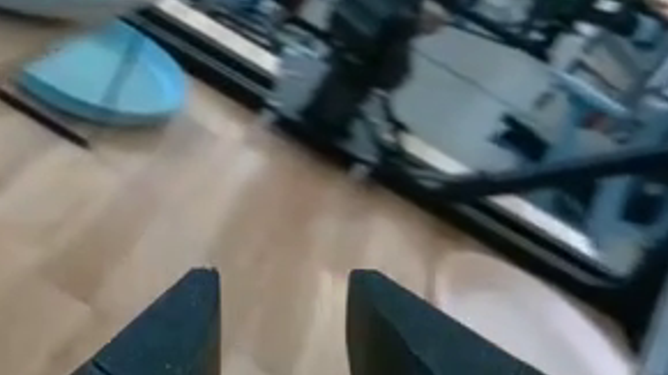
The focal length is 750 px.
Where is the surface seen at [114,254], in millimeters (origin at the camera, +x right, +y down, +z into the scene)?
(-144, 44, 473)

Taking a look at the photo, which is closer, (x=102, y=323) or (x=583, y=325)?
(x=102, y=323)

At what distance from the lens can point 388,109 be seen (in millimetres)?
794

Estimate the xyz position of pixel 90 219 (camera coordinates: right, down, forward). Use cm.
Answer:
(-16.5, 2.2, 48.8)

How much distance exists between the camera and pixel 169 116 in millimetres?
639

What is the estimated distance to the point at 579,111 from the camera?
2.47m

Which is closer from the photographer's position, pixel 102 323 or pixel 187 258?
pixel 102 323

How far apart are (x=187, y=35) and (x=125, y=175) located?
0.975 ft

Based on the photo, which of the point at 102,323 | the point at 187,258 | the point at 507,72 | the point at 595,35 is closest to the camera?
the point at 102,323

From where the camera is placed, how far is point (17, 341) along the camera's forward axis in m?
0.37

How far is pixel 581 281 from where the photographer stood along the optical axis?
2.664ft

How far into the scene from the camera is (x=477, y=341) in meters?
0.09

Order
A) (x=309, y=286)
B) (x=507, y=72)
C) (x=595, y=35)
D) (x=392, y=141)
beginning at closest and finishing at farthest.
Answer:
1. (x=309, y=286)
2. (x=392, y=141)
3. (x=595, y=35)
4. (x=507, y=72)

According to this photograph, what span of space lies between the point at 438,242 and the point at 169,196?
0.30 meters

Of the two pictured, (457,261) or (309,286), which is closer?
(309,286)

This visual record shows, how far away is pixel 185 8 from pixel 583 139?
71.19 inches

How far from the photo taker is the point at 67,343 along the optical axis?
391 mm

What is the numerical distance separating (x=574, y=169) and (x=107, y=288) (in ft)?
1.62

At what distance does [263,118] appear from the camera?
76.8 centimetres

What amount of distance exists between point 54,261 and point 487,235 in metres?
0.49

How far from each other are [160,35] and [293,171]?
208mm

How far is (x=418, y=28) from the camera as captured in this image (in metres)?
0.72

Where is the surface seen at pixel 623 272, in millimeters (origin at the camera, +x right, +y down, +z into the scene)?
(305, 91, 852)
